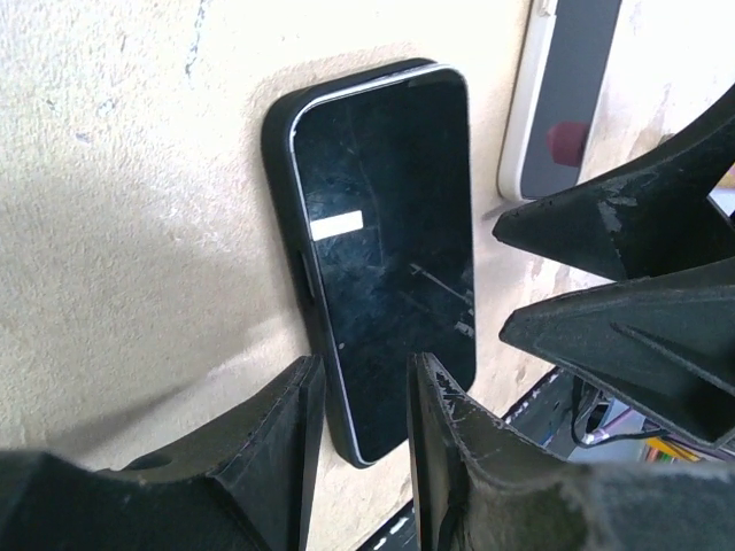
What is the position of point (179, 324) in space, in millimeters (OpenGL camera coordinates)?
(-51, -13, -137)

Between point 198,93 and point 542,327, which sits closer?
point 198,93

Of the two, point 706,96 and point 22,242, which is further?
point 706,96

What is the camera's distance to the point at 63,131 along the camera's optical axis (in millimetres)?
105

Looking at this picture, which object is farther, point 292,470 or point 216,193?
point 216,193

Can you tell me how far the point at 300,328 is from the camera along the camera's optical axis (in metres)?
0.170

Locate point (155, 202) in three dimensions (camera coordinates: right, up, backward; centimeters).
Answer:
(-5.1, 1.8, -12.3)

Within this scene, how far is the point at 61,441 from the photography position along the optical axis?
124mm

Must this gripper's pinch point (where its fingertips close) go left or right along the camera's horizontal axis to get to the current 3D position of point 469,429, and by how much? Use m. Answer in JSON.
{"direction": "right", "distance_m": 0.018}

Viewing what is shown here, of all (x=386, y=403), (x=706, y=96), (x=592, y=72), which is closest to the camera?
(x=386, y=403)

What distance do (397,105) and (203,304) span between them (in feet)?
0.275

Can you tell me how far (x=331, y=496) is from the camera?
0.701 feet

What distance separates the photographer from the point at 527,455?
72 millimetres

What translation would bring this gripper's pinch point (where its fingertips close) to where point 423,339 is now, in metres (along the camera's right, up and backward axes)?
(0.023, 0.001, -0.052)

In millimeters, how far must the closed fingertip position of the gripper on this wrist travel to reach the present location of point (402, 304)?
41

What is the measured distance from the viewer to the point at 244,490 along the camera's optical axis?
0.067 metres

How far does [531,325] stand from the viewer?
0.161m

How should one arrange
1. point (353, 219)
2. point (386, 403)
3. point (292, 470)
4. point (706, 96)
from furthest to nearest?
point (706, 96) → point (386, 403) → point (353, 219) → point (292, 470)

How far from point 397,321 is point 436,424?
0.095 m

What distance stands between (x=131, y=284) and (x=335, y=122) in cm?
6.9

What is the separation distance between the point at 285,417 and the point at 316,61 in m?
0.101

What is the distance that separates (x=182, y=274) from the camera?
13.3 cm

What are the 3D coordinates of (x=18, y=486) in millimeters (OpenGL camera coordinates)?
(-23, -14, -33)

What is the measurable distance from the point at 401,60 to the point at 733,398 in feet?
0.514

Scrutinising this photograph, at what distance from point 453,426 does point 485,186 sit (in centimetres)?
16.3

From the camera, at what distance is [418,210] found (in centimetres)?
17.7

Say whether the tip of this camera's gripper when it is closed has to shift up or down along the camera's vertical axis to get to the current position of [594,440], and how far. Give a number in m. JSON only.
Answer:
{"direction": "down", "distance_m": 0.139}
